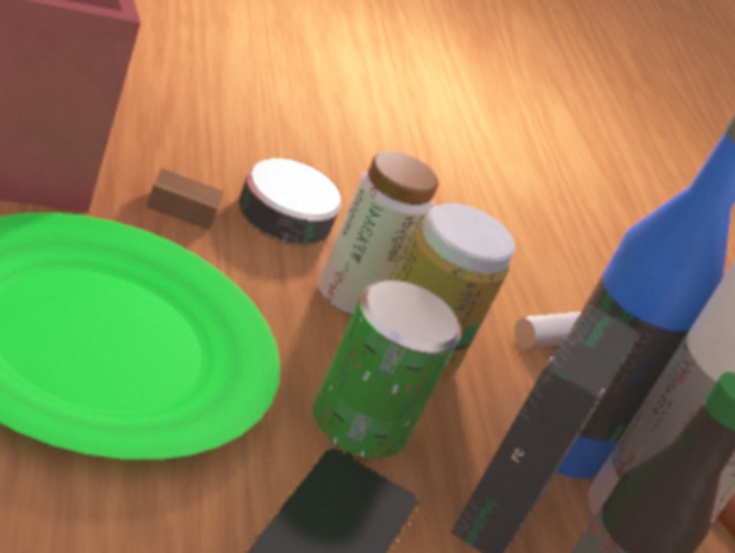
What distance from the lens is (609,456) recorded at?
1.001 metres

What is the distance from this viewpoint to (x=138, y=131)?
46.44 inches

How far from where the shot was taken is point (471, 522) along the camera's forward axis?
88.8cm

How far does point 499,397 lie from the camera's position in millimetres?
1050

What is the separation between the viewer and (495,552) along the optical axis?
34.97 inches

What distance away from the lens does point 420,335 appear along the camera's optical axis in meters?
0.879

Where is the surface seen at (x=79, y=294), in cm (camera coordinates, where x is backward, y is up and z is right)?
(-95.9, -1.3, -21.0)

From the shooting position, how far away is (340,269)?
1.046 m

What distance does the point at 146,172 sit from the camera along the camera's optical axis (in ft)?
3.706

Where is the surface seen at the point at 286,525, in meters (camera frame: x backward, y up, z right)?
(-0.837, -0.160, -0.052)

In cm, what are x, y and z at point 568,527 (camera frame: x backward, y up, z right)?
(-94.9, -18.2, 14.6)

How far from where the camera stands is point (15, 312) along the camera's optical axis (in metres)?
0.917
